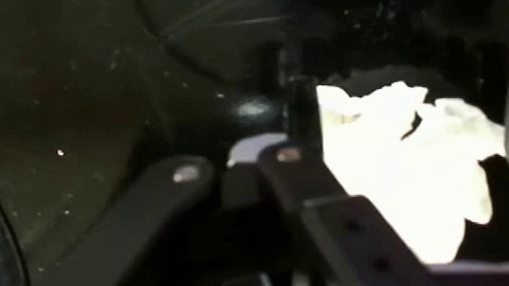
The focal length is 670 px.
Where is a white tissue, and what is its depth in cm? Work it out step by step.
Location: (397, 164)
Endpoints: (357, 97), (489, 219)
Apparent size = sqrt((489 - 357)**2 + (219 - 97)**2) = 180 px
Actual size ~ 5.7 cm
Distance = focal length * actual size / apparent size = 670 * 5.7 / 180 = 21.2 cm
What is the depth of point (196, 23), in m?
0.216
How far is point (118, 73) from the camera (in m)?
0.219
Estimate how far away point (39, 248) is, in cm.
22.9
